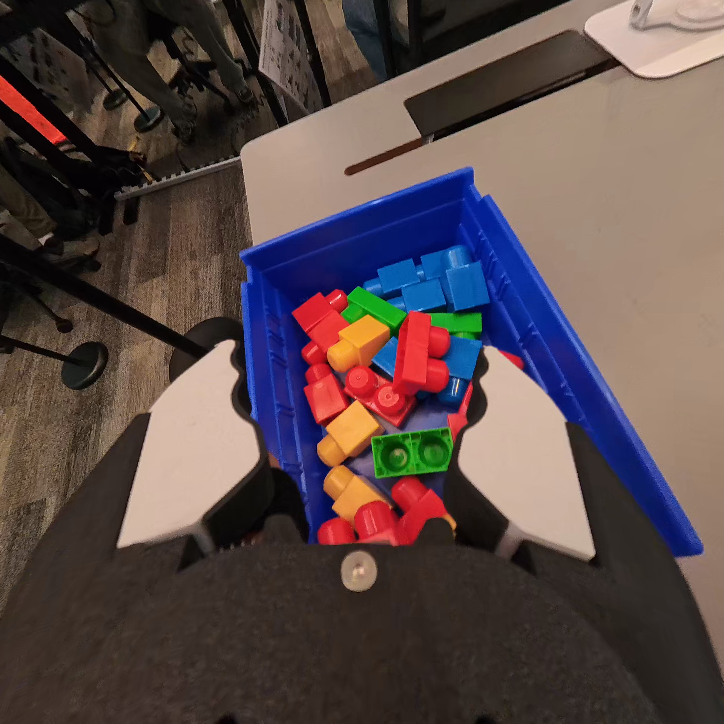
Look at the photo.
Camera-to-pixel (218,531) range? I need it in cm. A rough figure will do. Don't use digits.
Answer: six centimetres
Pixel (189,230) and pixel (717,571): distance? I need it in cm. A rough figure will do. Don't use digits.
Answer: two hundred five centimetres
Which of the two, pixel (18,3) or pixel (327,434), is further from the camera?
Answer: pixel (18,3)
From this vantage point, how far off is pixel (248,49)? I need it in cm. A rough figure will do. Don't use digits.
Answer: one hundred forty-four centimetres
Compared with pixel (717,571), is pixel (9,301) closer to the camera?
Answer: no
What's the camera's distance to pixel (189,230)? I need it in cm. A rough figure will do. Don't use digits.
Answer: one hundred sixty-five centimetres
